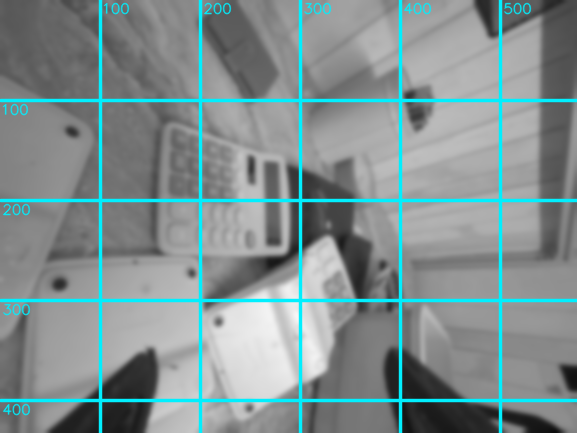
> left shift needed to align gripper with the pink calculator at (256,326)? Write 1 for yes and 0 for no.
1
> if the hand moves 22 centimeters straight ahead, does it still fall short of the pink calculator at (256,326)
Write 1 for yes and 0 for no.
0
